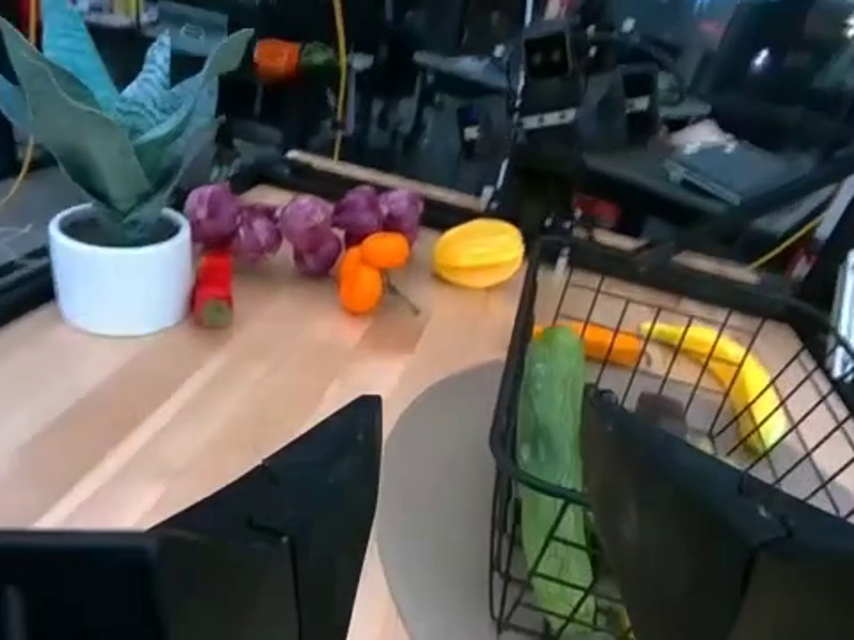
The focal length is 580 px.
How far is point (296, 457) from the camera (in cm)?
7.7
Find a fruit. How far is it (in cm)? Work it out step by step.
Position in the image: (481, 249)
Opposite edges: (478, 219), (478, 287)
Span in pixels = 287 - 219 = 68 px
Actual span ~ 7.2 cm
Distance = focal length * actual span / span in pixels = 580 * 7.2 / 68 = 61.4 cm
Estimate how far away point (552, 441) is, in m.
0.304
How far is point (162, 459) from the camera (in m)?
0.350
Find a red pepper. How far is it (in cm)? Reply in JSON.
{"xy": [210, 308], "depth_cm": 46.3}
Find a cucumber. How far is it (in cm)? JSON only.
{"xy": [555, 354], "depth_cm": 33.2}
